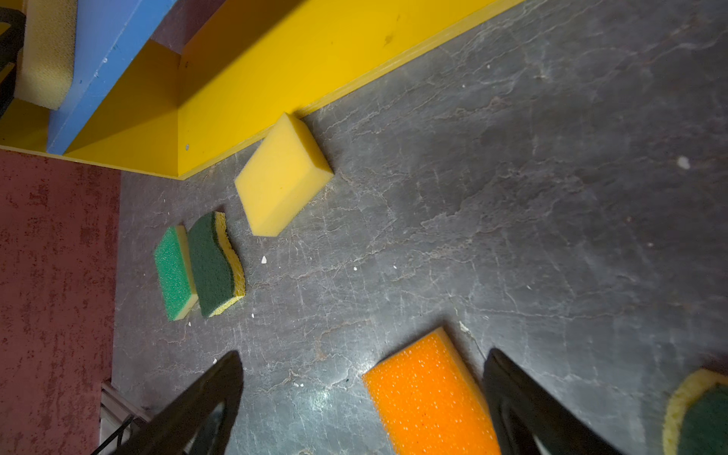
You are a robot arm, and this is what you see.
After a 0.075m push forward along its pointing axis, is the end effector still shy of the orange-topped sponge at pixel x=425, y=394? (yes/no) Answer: no
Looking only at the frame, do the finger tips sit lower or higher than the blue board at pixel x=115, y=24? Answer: lower
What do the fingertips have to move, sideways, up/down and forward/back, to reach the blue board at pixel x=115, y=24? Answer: left 0.162m; up 0.122m; forward 0.139m
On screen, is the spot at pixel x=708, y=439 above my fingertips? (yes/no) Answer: no
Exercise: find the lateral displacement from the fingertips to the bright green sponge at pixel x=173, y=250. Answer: left 0.278m
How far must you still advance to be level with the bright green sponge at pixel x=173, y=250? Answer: 0.256m
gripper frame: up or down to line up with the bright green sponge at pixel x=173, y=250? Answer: down
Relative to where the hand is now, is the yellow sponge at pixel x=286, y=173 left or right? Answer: left
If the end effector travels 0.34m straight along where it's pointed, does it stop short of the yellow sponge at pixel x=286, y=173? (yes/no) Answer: no
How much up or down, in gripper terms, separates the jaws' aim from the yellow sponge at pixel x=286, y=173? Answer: up 0.021m
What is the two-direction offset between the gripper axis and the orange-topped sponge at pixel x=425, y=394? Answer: right 0.043m; down 0.080m
